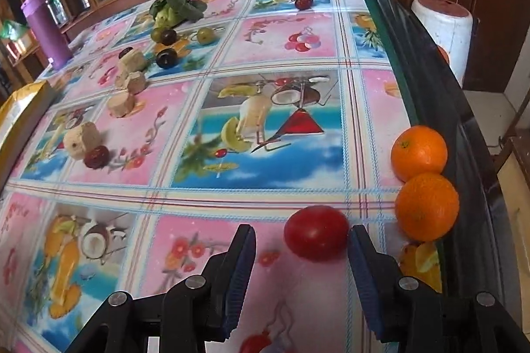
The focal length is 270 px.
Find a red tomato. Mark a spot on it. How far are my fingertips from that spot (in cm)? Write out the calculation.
Where the fingertips would meet: at (300, 236), depth ~ 12.9 cm
Red tomato: at (316, 232), depth ~ 12.3 cm
Forward = object depth - fingertip depth = 12.3 - 12.9 = -0.6 cm
Right of the fingertips ~ 0.8 cm
Down from the fingertips ~ -0.4 cm
Total distance = sqrt(forward**2 + right**2 + down**2) = sqrt((-0.6)**2 + 0.8**2 + (-0.4)**2) = 1.1 cm
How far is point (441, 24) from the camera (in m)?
0.825
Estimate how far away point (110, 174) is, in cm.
19.3
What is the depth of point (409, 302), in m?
0.067
